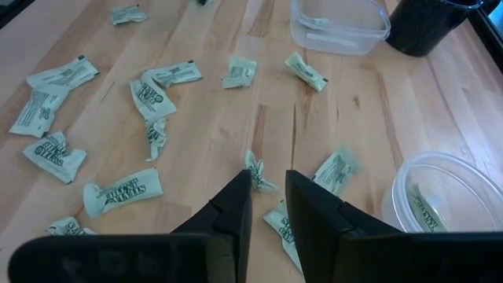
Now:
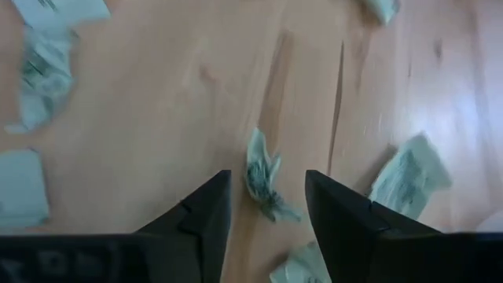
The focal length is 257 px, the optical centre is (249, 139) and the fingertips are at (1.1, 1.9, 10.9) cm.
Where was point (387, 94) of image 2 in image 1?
[323, 128]
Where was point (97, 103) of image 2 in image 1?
[176, 148]
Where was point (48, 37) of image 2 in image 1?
[157, 122]
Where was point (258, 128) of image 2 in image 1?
[250, 151]
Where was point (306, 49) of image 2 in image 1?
[273, 111]
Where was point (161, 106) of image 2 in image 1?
[204, 146]
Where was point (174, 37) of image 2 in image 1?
[206, 116]
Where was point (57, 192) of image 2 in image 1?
[165, 184]
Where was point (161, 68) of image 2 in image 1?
[202, 130]
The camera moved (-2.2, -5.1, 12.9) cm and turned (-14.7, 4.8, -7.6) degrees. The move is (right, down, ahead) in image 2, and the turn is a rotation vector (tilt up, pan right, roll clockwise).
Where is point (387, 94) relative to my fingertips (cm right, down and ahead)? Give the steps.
Same point in image 1: (323, 128)
Lens distortion: small
With the camera's turn undone = (323, 128) rotated by (14.7, -4.8, 7.6) degrees = (308, 70)
Disparity in x = 308 - 387 = -79 px
Pixels from centre = 308 - 249 = 59 px
Depth = (focal length × move right - pixels from centre × move ahead) / disparity = (257 × (-2.2) - 59 × 12.9) / (-79) = (-565.4 - 761.1) / (-79) = -1326.5 / (-79) = 16.8 cm
Right of the camera = (x - centre x) × depth / focal length = (387 - 249) × 16.8 / 257 = 9.0 cm
Down from the camera = (y - centre y) × depth / focal length = (94 - 139) × 16.8 / 257 = -2.9 cm
From the fingertips = (right, down, depth) - fingertips = (9.0, -2.9, 16.8) - (1.1, 1.9, 10.9) = (7.9, -4.8, 5.9) cm
Between the fingers? no
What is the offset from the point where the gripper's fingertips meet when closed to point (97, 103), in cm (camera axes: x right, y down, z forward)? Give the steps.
Same point in image 1: (176, 148)
Lens distortion: small
With the camera's turn undone = (176, 148) rotated by (14.7, -4.8, 7.6) degrees = (153, 69)
Disparity in x = 153 - 97 = 56 px
Pixels from centre = 153 - 249 = -96 px
Depth = (focal length × move right - pixels from centre × move ahead) / disparity = (257 × (-2.2) - (-96) × 12.9) / 56 = (-565.4 - (-1238.4)) / 56 = 673 / 56 = 12.0 cm
Right of the camera = (x - centre x) × depth / focal length = (97 - 249) × 12.0 / 257 = -7.1 cm
Down from the camera = (y - centre y) × depth / focal length = (103 - 139) × 12.0 / 257 = -1.7 cm
From the fingertips = (right, down, depth) - fingertips = (-7.1, -1.7, 12.0) - (1.1, 1.9, 10.9) = (-8.2, -3.6, 1.1) cm
Between the fingers? no
